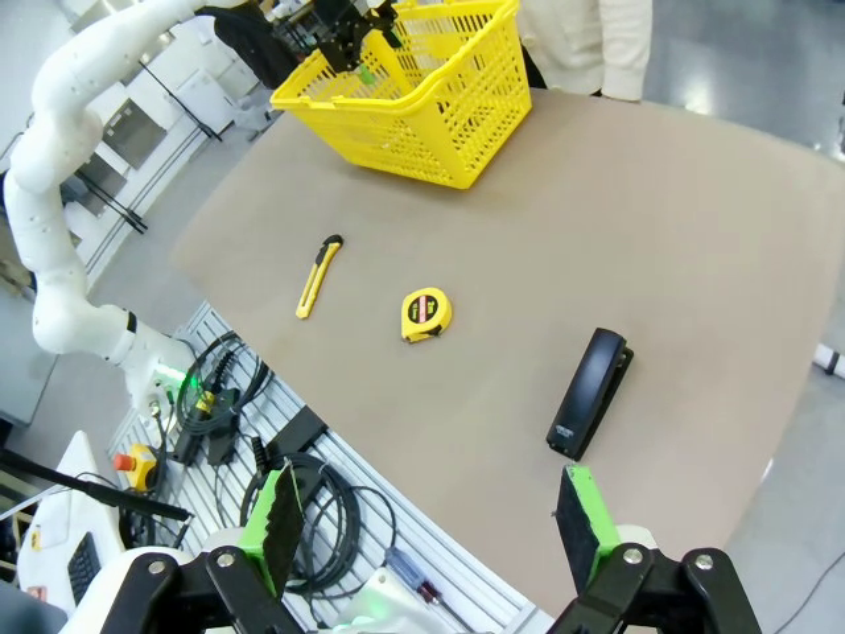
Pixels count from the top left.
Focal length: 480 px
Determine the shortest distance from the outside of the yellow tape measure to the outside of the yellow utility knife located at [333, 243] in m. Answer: 0.169
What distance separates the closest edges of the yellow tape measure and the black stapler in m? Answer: 0.175
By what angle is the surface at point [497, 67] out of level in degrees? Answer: 82
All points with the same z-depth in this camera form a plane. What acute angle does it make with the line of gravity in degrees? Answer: 49
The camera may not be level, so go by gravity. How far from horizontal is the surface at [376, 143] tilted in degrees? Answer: 83
